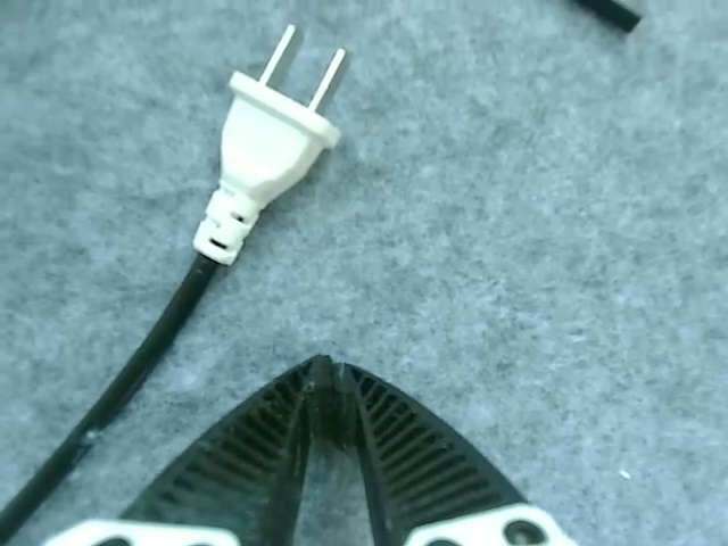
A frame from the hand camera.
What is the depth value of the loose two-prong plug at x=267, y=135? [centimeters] Looks like 10.9 cm.
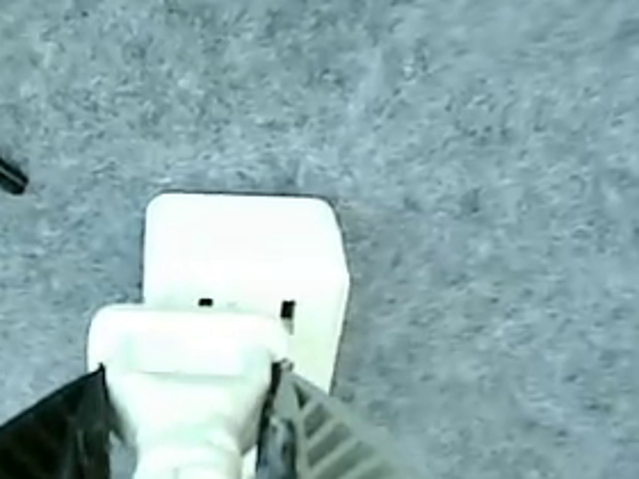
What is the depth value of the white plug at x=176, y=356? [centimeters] Looks like 13.9 cm.
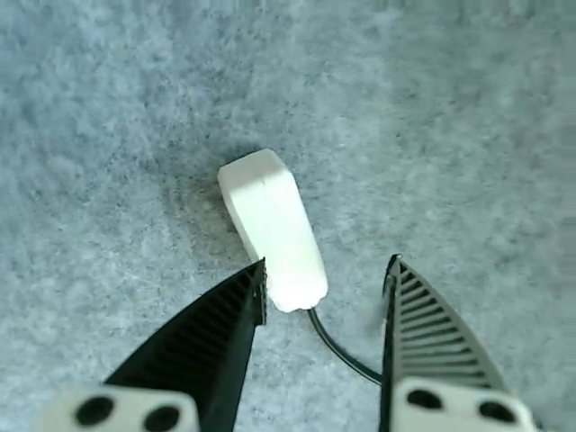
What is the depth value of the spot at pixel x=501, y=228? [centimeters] Looks like 17.1 cm.
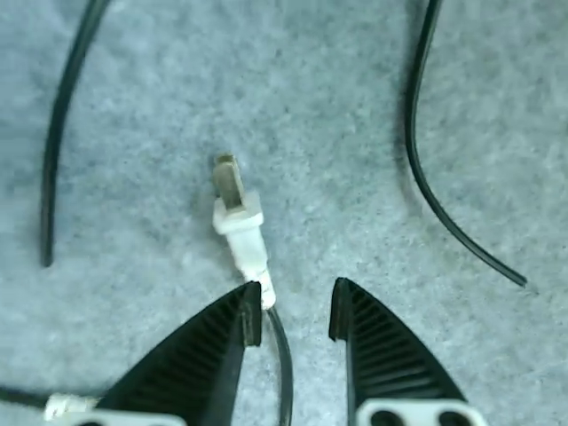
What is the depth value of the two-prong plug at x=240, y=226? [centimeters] Looks like 15.0 cm.
